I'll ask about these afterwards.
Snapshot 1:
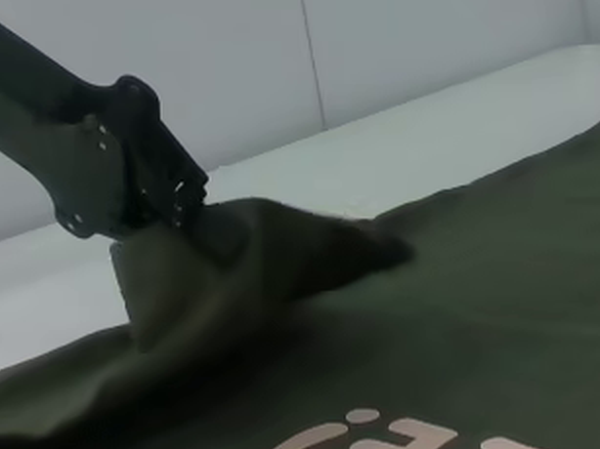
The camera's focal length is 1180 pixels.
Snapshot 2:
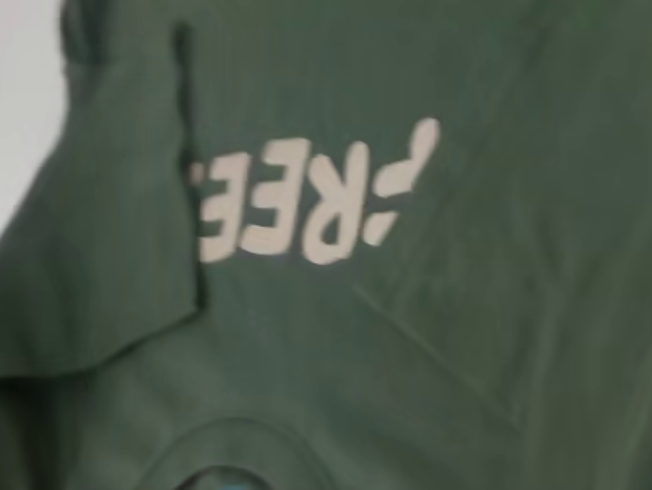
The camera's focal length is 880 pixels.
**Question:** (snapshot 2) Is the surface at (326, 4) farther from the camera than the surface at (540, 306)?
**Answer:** yes

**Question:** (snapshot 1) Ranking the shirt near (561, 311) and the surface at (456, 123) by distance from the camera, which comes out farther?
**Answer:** the surface at (456, 123)

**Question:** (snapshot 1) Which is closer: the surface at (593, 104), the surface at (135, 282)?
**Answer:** the surface at (135, 282)

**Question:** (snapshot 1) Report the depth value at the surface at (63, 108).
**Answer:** approx. 49.6 cm

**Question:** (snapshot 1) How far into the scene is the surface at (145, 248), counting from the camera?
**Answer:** approx. 52.4 cm

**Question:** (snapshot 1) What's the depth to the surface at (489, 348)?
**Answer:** approx. 53.2 cm

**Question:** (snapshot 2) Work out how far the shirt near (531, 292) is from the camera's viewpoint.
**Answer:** approx. 28.0 cm

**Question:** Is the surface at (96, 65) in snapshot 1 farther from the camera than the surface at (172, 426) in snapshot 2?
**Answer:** yes

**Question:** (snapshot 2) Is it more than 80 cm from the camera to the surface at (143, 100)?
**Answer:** no

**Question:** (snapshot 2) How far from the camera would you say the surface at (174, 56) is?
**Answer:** approx. 50.4 cm

